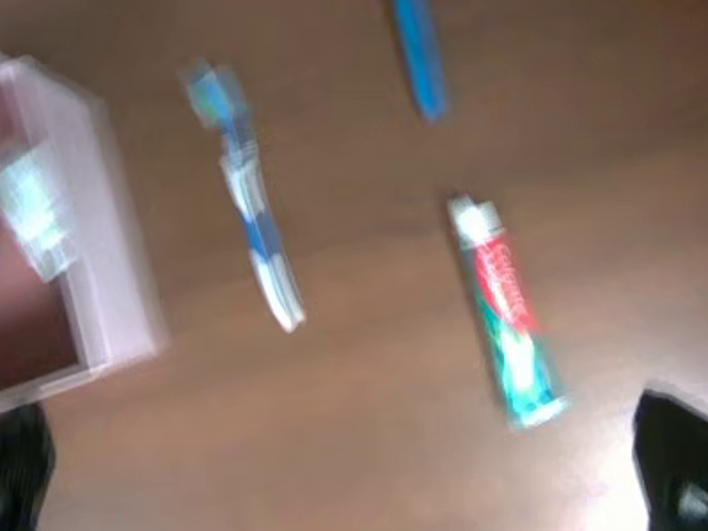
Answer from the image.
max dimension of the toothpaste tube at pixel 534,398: 16.1 cm
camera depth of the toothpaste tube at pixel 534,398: 38.1 cm
